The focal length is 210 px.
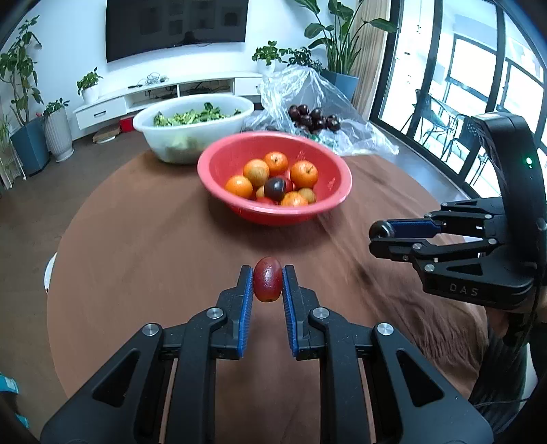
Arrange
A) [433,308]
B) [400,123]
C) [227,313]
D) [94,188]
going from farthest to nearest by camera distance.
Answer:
1. [400,123]
2. [94,188]
3. [433,308]
4. [227,313]

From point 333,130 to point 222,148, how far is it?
0.835ft

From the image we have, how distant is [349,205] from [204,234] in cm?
21.1

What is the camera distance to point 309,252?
0.23 meters

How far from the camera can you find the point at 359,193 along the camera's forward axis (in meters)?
0.33

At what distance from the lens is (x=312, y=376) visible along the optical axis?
138mm

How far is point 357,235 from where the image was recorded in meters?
0.26

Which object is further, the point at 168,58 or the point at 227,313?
the point at 168,58

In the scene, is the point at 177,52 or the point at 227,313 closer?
the point at 227,313

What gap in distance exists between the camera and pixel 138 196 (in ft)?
0.91

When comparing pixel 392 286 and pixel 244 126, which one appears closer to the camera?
pixel 392 286

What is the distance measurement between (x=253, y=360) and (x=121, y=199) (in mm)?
289

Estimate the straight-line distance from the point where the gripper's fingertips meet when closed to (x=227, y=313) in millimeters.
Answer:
55

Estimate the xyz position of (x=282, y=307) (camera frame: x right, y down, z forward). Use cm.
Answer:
(1.4, 8.3, 18.5)

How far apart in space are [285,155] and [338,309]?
9.22 inches

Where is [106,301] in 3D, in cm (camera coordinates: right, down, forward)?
(-16.8, 8.6, 16.1)

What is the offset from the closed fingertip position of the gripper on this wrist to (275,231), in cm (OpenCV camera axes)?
(1.0, -2.0, 12.2)

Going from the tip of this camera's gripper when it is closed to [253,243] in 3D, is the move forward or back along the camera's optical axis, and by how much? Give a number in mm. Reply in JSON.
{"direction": "forward", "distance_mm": 107}

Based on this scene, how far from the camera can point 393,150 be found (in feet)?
1.06

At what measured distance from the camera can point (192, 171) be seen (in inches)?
13.02

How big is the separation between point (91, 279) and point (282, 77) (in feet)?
1.50

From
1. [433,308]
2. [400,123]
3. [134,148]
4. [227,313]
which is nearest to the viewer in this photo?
[227,313]

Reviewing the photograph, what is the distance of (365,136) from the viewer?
36.3 centimetres

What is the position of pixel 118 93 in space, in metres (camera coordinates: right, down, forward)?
(-1.308, -1.106, 1.262)

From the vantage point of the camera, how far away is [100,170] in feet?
3.70

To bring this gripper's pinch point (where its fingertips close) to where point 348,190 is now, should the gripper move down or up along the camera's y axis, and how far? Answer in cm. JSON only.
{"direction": "up", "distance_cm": 6.8}

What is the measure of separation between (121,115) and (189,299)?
2.12 meters
